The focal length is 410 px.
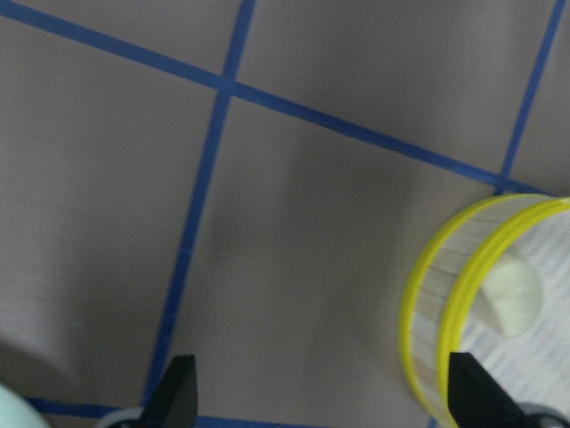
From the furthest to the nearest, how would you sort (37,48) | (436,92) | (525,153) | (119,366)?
1. (525,153)
2. (436,92)
3. (119,366)
4. (37,48)

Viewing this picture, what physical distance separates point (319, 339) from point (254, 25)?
23.5 centimetres

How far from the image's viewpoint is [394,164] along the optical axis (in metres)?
0.32

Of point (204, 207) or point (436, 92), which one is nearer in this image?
point (204, 207)

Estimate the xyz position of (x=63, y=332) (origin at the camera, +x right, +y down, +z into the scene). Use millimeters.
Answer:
(-148, 78, 270)

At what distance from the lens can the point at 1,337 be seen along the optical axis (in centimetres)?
26.0

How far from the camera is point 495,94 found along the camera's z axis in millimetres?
343

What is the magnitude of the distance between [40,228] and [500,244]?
0.30 metres

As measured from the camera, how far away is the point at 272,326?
1.018 feet

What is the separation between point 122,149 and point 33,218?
70mm

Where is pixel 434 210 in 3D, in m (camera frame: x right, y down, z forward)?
(0.119, -0.002, 0.338)

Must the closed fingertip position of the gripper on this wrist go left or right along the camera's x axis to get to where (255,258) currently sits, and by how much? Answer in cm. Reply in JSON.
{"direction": "left", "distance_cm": 3.6}

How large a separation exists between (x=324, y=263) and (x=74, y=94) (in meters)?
0.20

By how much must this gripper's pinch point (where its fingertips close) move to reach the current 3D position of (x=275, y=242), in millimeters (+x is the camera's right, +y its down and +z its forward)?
(-22, -37, 143)

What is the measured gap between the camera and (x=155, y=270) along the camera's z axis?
28.2 cm

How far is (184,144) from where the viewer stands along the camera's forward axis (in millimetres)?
278

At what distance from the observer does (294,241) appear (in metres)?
0.31

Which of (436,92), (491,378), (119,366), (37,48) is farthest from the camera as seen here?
(436,92)

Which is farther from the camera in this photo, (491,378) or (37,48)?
(37,48)

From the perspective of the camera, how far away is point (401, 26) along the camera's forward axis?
1.025ft

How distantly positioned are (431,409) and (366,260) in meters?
0.13

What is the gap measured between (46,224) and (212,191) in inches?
4.17

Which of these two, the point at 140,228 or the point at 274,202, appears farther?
the point at 274,202

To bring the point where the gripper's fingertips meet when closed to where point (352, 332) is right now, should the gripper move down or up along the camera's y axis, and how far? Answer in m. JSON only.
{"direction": "down", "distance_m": 0.037}

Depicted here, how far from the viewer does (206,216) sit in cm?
28.8

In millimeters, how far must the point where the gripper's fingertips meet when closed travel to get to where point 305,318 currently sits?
158

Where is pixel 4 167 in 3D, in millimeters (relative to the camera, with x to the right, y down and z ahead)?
(-174, -28, 250)
